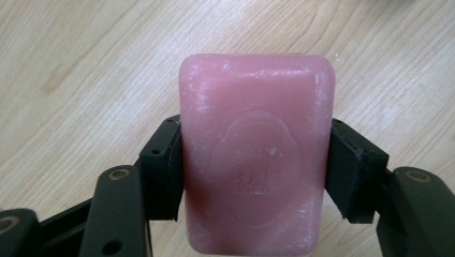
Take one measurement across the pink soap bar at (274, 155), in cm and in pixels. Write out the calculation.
True span: about 4.8 cm
Edges: (184, 155), (326, 155)
Span in the image = 326 - 184 = 142 px
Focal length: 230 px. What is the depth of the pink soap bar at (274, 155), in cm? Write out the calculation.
Distance from the camera = focal length * true span / span in the image = 230 * 4.8 / 142 = 7.8 cm
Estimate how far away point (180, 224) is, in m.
0.168
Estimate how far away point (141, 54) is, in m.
0.144
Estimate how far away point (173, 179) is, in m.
0.075
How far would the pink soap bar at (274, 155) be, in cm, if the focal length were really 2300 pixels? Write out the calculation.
Distance from the camera = focal length * true span / span in the image = 2300 * 4.8 / 142 = 77.7 cm
